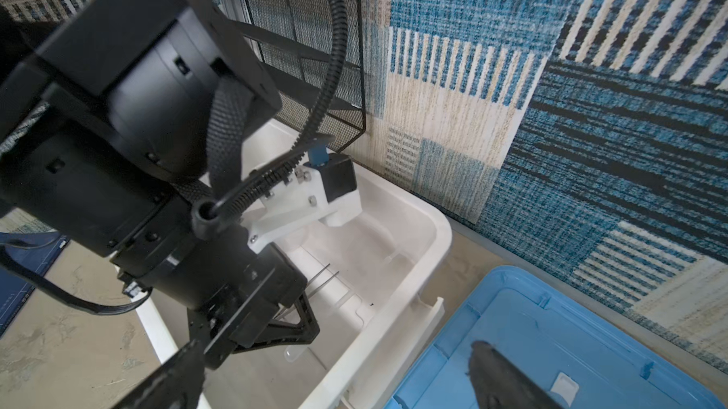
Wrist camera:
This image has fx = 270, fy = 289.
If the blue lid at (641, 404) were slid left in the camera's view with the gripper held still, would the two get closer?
yes
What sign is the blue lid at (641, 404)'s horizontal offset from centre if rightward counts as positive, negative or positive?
positive
